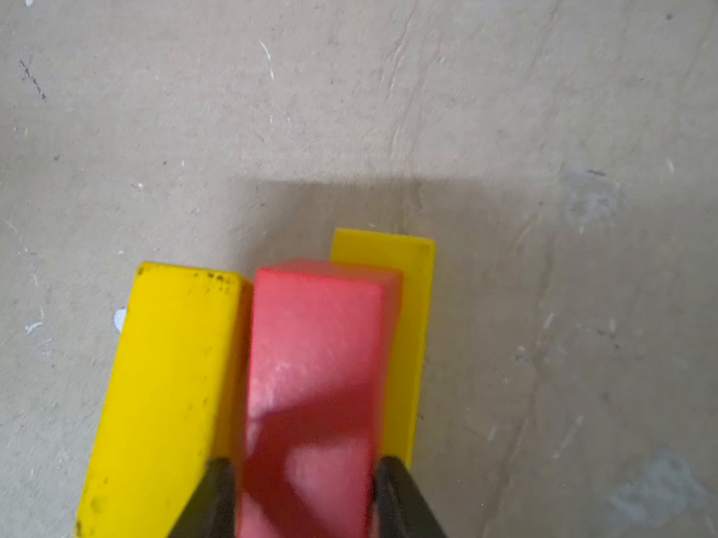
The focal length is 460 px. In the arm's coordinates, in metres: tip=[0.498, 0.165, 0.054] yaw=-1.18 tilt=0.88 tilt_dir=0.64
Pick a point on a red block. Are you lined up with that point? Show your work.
Red block: at (323, 307)
Spot straight below the gripper: (296, 485)
Offset right in the image ≈ 0.009 m
Offset up in the image ≈ 0.032 m
Image right, in the arm's axes = (cos(yaw), sin(yaw)) = (cos(-1.18), sin(-1.18)) = (0.381, -0.925)
Image up, in the arm's axes = (-sin(yaw), cos(yaw)) = (0.925, 0.381)
Move = offset right · image right + offset up · image up = 0.009 · (0.381, -0.925) + 0.032 · (0.925, 0.381) = (0.033, 0.004) m
New position = tip + move = (0.498, 0.165) + (0.033, 0.004) = (0.531, 0.169) m
Length of the move = √(0.033² + 0.004²) = 0.033 m
Lined up (within 0.02 m)? 0.033 ≥ 0.02, so no
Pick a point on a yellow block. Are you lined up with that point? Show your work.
Yellow block: at (172, 413)
Spot straight below the gripper: (296, 485)
Offset right in the image ≈ -0.025 m
Offset up in the image ≈ 0.013 m
Image right, in the arm's axes = (cos(yaw), sin(yaw)) = (cos(-1.18), sin(-1.18)) = (0.381, -0.925)
Image up, in the arm's axes = (-sin(yaw), cos(yaw)) = (0.925, 0.381)
Move = offset right · image right + offset up · image up = -0.025 · (0.381, -0.925) + 0.013 · (0.925, 0.381) = (0.002, 0.028) m
New position = tip + move = (0.498, 0.165) + (0.002, 0.028) = (0.500, 0.193) m
Length of the move = √(0.002² + 0.028²) = 0.028 m
Lined up (within 0.02 m)? 0.028 ≥ 0.02, so no
